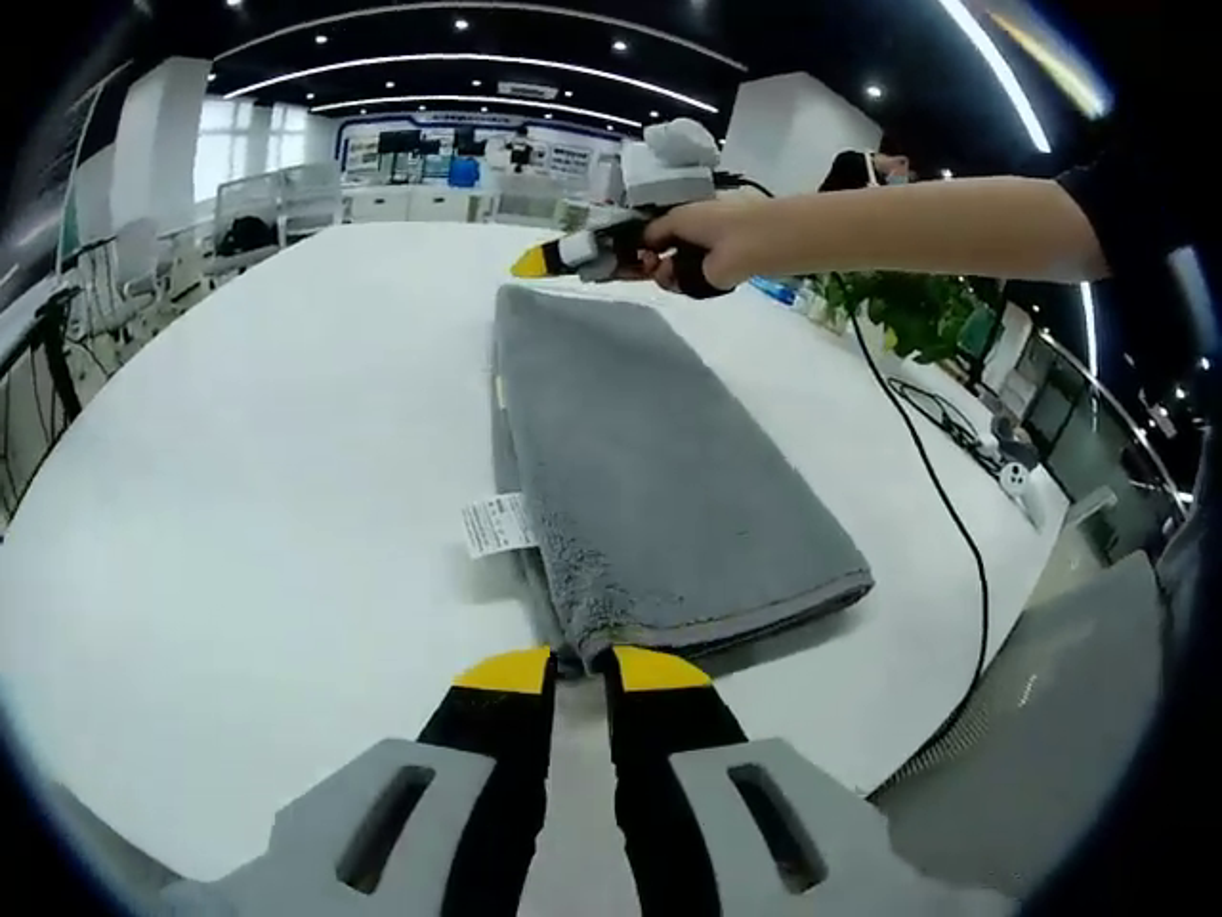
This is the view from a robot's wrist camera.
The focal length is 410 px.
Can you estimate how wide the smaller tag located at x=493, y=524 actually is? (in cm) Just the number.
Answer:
2.7
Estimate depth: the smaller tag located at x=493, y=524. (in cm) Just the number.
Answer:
15.8
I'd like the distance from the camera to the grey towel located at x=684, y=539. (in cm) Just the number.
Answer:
15.6
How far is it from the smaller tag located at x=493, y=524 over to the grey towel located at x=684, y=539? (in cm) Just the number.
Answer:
7.6
